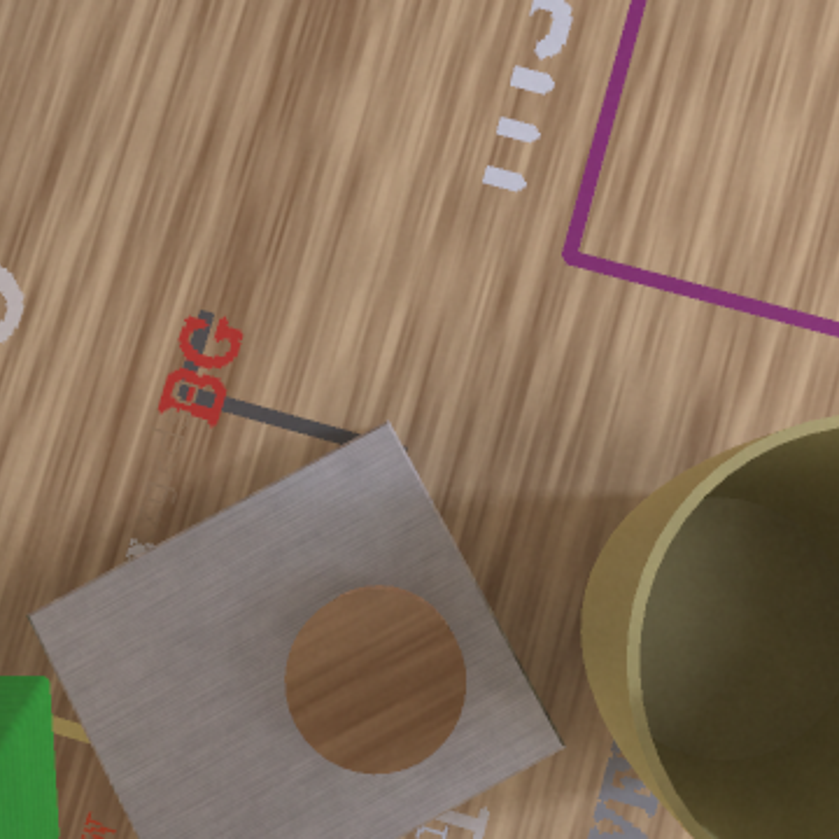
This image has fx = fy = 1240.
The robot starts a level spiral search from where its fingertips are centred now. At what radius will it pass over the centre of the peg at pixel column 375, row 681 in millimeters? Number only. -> 10
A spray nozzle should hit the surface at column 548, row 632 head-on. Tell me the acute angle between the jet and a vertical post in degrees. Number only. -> 0
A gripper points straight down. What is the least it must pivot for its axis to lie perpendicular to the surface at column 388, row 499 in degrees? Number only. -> 0
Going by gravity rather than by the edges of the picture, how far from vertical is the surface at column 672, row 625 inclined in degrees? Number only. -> 90
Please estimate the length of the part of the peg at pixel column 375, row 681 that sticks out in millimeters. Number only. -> 20
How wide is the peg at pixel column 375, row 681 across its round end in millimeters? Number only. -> 24
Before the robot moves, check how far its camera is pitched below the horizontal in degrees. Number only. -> 84
